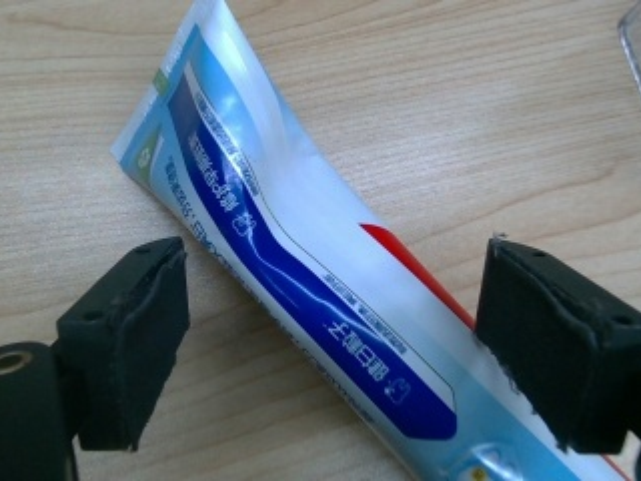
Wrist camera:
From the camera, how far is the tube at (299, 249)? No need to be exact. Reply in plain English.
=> Its depth is about 10 cm.
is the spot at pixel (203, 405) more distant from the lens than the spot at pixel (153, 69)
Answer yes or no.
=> no
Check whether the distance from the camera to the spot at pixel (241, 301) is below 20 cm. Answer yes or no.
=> yes
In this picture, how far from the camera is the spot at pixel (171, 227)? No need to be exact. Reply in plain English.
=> I'd say 13 cm.
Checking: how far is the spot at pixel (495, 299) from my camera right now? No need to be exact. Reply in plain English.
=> It's roughly 9 cm from the lens.
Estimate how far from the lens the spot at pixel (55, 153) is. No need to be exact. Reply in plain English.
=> Close to 13 cm.
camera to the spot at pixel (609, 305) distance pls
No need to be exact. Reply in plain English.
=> The spot at pixel (609, 305) sits about 7 cm away.
